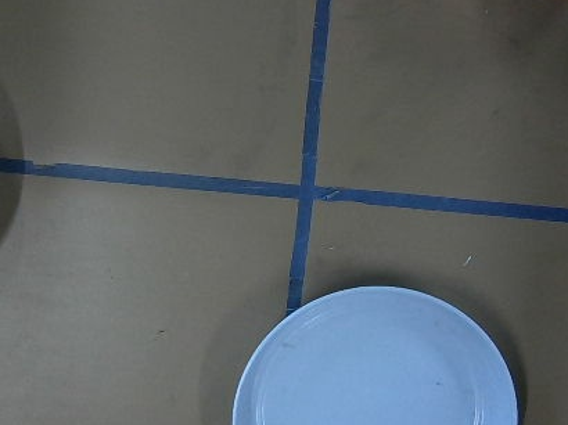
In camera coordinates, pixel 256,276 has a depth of 18.1 inches.
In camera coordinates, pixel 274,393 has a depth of 18.3 inches.
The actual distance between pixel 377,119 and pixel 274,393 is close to 8.3 inches.
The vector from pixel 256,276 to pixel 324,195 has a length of 3.0 inches.
